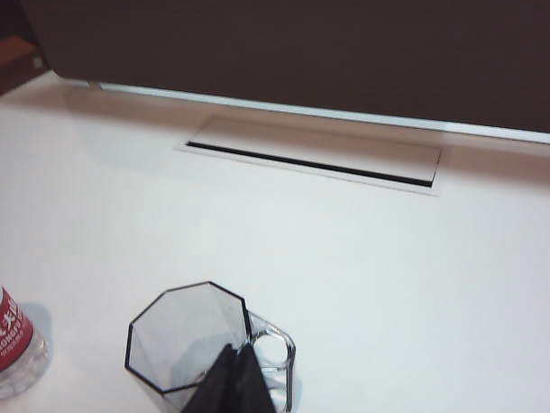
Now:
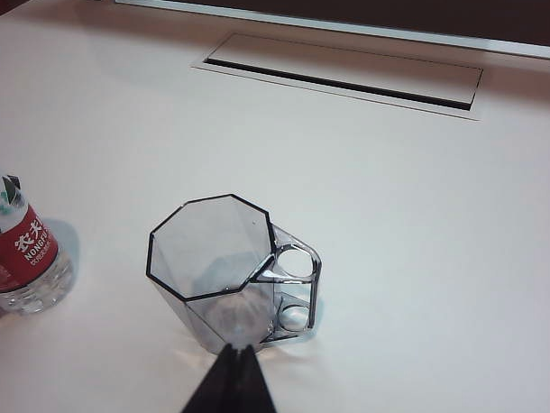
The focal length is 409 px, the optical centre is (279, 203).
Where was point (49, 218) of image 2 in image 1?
[25, 301]
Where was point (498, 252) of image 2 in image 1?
[466, 325]
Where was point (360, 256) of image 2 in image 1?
[336, 333]
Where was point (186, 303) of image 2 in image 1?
[164, 395]
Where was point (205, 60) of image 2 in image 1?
[186, 143]
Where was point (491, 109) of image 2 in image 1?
[451, 185]
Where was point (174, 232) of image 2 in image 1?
[153, 320]
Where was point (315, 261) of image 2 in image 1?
[289, 347]
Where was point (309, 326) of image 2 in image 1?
[287, 410]
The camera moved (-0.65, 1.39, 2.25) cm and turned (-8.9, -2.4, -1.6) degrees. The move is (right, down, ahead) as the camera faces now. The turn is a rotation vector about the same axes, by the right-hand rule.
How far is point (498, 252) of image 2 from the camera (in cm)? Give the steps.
Match in image 1: (466, 325)
Lens distortion: small
With the camera's turn undone = (466, 325) rotated by (8.9, 2.4, 1.6) degrees = (478, 265)
Disparity in x = 478 − 498 = -20 px
Pixels from centre = 478 − 279 = 199 px
Depth = (focal length × move right − pixels from centre × move ahead) ÷ disparity = (409 × (-0.65) − 199 × 2.25) ÷ (-20) = (-265.85 − 447.75) ÷ (-20) = -713.6 ÷ (-20) = 35.7 cm
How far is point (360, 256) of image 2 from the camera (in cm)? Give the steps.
Match in image 1: (336, 333)
Lens distortion: small
With the camera's turn undone = (336, 333) rotated by (8.9, 2.4, 1.6) degrees = (349, 268)
Disparity in y = 268 − 256 = 12 px
Pixels from centre = 268 − 203 = 65 px
Depth = (focal length × move down − pixels from centre × move ahead) ÷ disparity = (409 × 1.39 − 65 × 2.25) ÷ 12 = (568.51 − 146.25) ÷ 12 = 422.26 ÷ 12 = 35.2 cm
